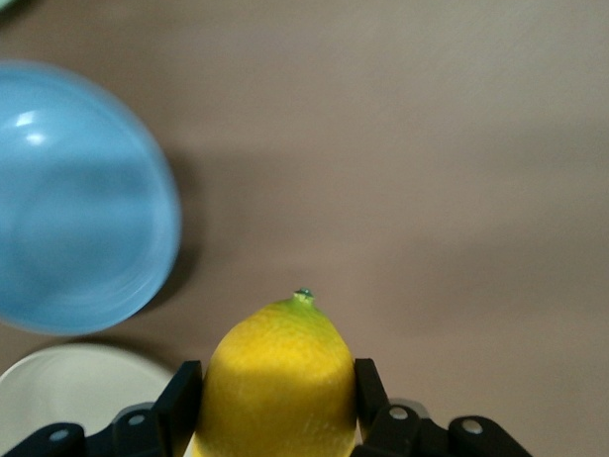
est. distance the spot at pixel [128, 278] to the spot at pixel [241, 338] (mm): 195
farther one between the spot at pixel [539, 398] and the spot at pixel [218, 37]: spot at pixel [539, 398]
camera range to the spot at pixel [146, 231] (mm): 286
range to the spot at pixel [241, 338] (mm): 141
the spot at pixel [309, 397]/the spot at pixel [85, 425] farther from lens: spot at pixel [85, 425]
the spot at pixel [218, 37]–the spot at pixel [539, 398] distance (mm): 399
distance from camera to the spot at pixel [128, 278] (mm): 299
